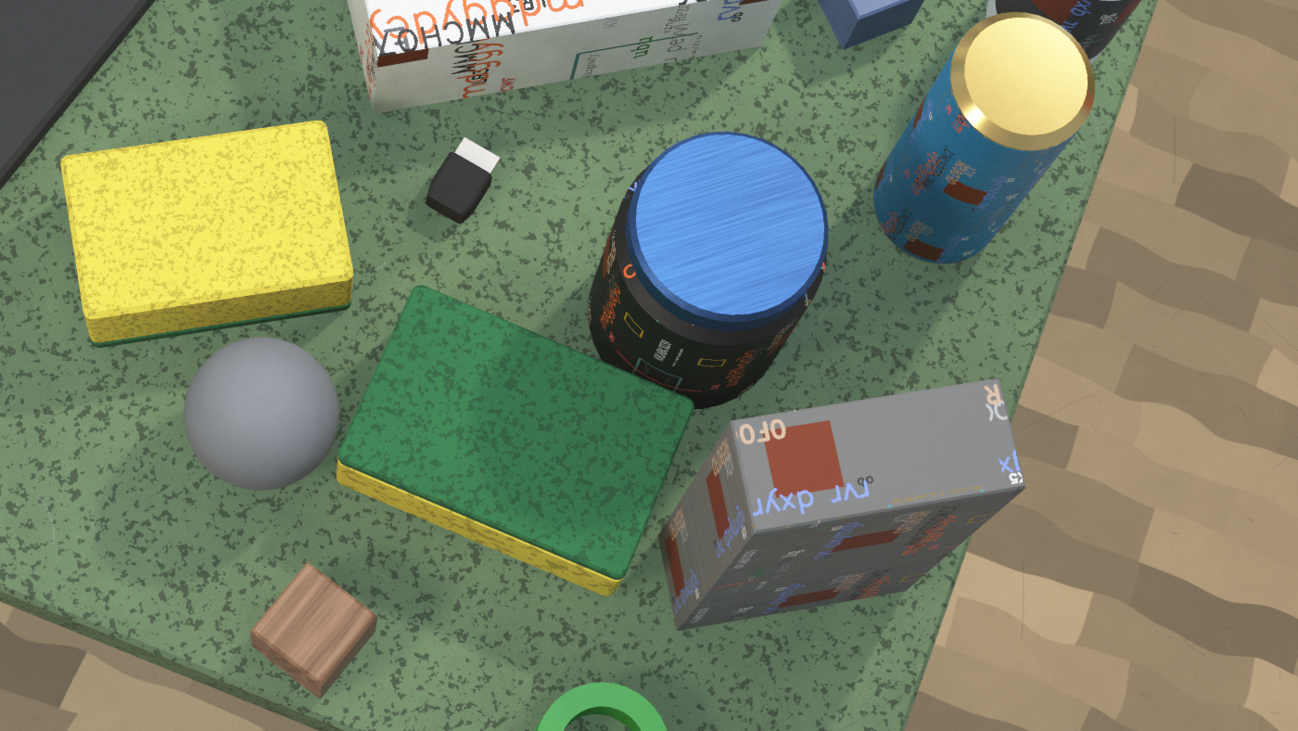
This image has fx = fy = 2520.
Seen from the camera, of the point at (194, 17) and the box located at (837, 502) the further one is the point at (194, 17).
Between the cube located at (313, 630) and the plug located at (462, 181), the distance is 190 mm.
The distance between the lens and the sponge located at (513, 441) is 932 mm.
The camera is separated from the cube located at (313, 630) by 907 mm.
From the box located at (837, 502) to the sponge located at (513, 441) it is 170 mm.
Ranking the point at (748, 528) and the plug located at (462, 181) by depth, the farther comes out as the plug located at (462, 181).
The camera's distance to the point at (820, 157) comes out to 1022 mm.
